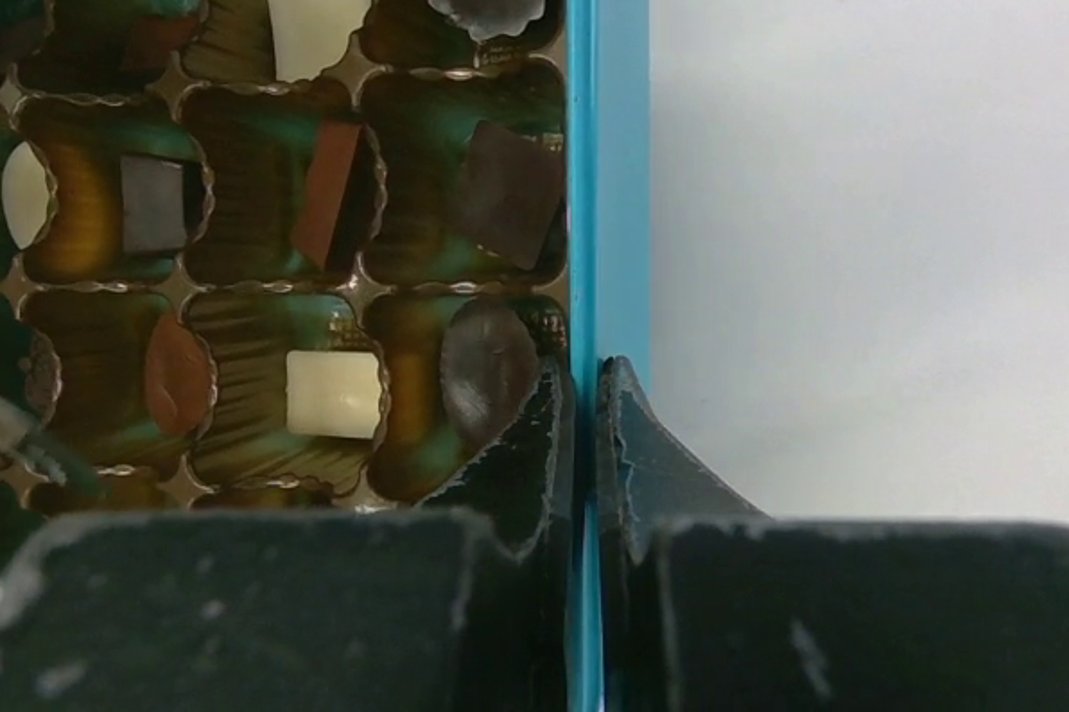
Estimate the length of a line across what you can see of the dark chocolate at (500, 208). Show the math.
Actual size ≈ 2.7 cm
Opposite edges: (485, 248), (529, 138)
Apparent size = sqrt((529 - 485)^2 + (248 - 138)^2) = 118 px
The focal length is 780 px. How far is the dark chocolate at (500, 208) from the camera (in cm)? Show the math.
Depth = focal length * actual size / apparent size = 780 * 2.7 / 118 = 17.8 cm
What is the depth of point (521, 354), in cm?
16.8
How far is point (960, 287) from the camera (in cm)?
30.4
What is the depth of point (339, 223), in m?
0.182
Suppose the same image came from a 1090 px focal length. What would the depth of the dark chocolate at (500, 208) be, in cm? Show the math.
Depth = focal length * actual size / apparent size = 1090 * 2.7 / 118 = 24.9 cm
